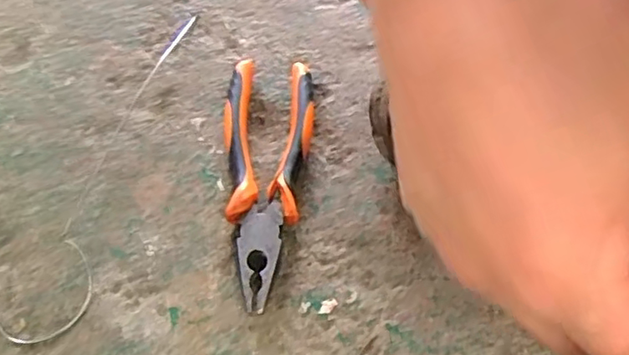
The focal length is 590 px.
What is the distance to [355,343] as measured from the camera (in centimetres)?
39.3

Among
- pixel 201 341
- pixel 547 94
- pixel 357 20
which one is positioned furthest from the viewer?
pixel 357 20

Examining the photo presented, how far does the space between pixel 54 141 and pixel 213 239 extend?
5.81 inches

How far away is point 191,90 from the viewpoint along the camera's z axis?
1.548 ft

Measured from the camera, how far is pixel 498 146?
14.1cm

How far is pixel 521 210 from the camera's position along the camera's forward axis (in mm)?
141

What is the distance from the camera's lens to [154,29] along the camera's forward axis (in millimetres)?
497

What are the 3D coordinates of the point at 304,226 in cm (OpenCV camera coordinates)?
(-0.7, 3.5, 42.5)

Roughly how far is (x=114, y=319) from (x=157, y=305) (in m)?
0.029

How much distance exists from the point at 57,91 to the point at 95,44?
51 millimetres

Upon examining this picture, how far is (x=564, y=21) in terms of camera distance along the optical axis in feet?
0.440

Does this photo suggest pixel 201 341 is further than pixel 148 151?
No

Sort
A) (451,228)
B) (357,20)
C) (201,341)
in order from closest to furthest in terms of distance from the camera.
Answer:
(451,228) → (201,341) → (357,20)

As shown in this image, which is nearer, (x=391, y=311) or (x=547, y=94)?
(x=547, y=94)

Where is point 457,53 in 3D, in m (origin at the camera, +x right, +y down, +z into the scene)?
(0.035, -0.030, 0.143)

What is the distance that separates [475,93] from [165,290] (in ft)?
1.019

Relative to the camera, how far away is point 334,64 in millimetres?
486

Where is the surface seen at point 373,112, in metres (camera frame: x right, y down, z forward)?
(0.043, -0.047, 0.427)

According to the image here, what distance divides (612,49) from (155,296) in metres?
0.336

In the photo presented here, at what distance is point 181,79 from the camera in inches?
18.71

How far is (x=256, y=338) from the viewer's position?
0.392 metres

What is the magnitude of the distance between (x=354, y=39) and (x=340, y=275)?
8.01 inches

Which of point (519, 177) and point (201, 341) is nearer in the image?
point (519, 177)
